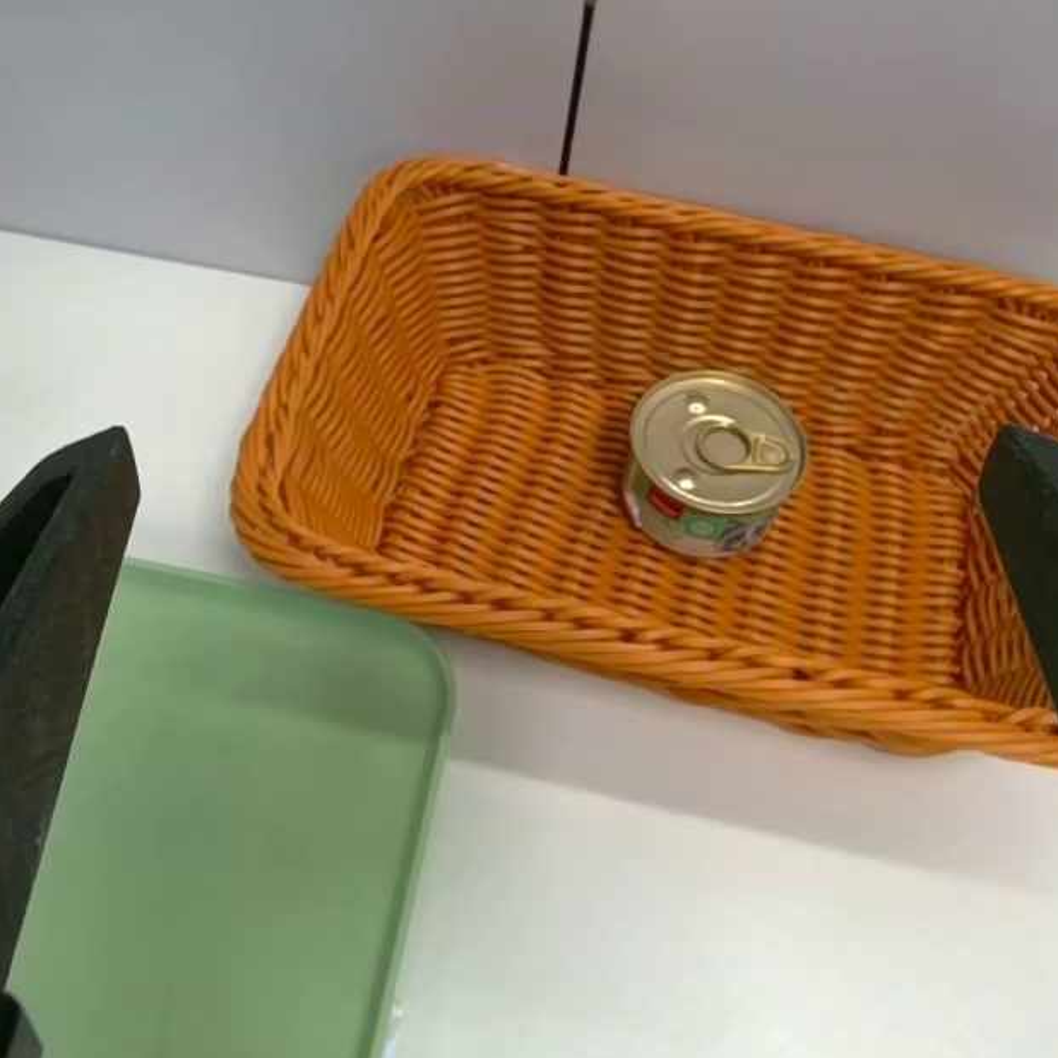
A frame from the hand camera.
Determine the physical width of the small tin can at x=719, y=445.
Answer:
63 millimetres
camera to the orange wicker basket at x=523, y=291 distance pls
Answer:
462 millimetres
